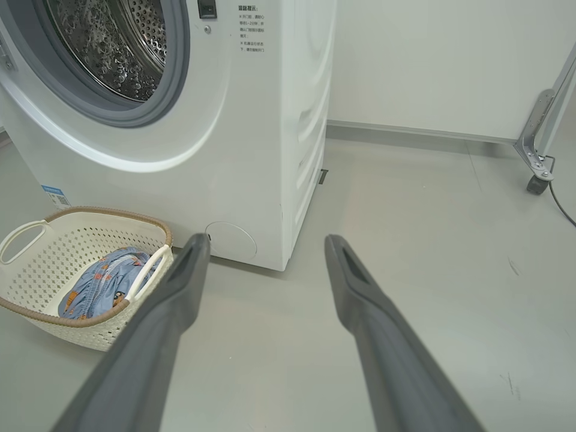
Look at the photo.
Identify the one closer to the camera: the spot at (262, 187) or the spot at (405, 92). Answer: the spot at (262, 187)
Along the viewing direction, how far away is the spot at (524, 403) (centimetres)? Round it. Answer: 43 centimetres
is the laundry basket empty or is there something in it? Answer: It's not empty, there's some bluish fabric in the bottom.
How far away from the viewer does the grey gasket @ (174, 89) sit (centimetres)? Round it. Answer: 42 centimetres
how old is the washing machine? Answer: Can't tell the washing machine's age from a photo.
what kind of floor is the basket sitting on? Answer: Smooth, light grey floor
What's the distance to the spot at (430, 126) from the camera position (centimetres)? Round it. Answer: 96 centimetres
